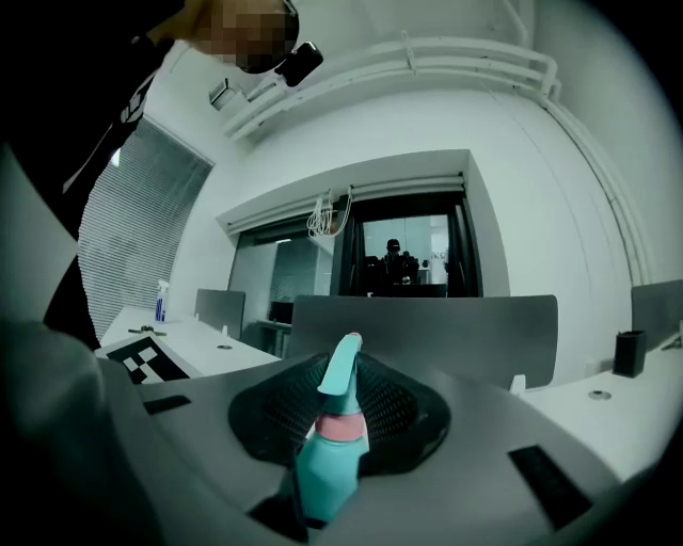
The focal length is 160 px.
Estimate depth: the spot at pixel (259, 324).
~1.54 meters
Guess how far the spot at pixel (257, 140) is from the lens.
~1.70 meters
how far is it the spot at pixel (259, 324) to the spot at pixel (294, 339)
~1.26 meters
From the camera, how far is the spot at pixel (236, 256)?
~1.68 meters
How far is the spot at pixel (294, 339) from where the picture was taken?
~0.53 meters
